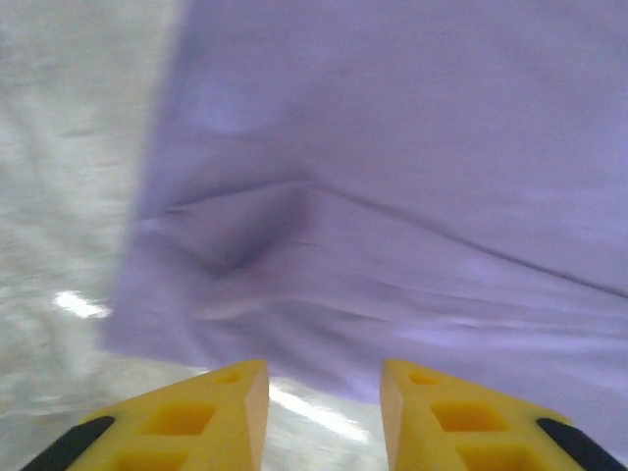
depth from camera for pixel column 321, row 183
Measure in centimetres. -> 17.5 centimeters
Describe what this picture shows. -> A purple cloth lies on a shiny, mottled grey surface, with the two yellow fingers of a gripper at the bottom edge.
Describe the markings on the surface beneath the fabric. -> It is mottled in shades of grey, with bright glare spots.
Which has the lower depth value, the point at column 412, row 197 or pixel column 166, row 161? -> pixel column 166, row 161
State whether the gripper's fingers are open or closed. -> Open
